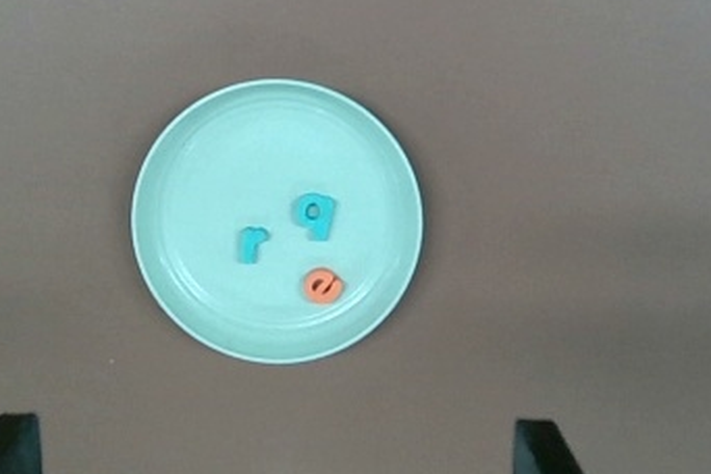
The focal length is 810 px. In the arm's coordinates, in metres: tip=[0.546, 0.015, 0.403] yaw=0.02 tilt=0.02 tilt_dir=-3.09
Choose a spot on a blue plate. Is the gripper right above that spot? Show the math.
Blue plate: pixel (275, 219)
Spot straight below the gripper: (330, 162)
Gap right in the picture ~ -0.040 m
Gap up in the picture ~ -0.040 m
Picture right, in the arm's axes = (cos(yaw), sin(yaw)) = (cos(0.02), sin(0.02)) = (1.000, 0.020)
Picture up, in the arm's axes = (-sin(yaw), cos(yaw)) = (-0.020, 1.000)
Move = gap right * picture right + gap up * picture up = -0.040 * (1.000, 0.020) + (-0.040) * (-0.020, 1.000) = (-0.039, -0.041) m
Goal = tip + move = (0.546, 0.015) + (-0.039, -0.041) = (0.507, -0.026) m
Distance to move = sqrt((-0.039)**2 + (-0.041)**2) = 0.057 m
Lined up (within 0.02 m)? 0.057 >= 0.02, so no
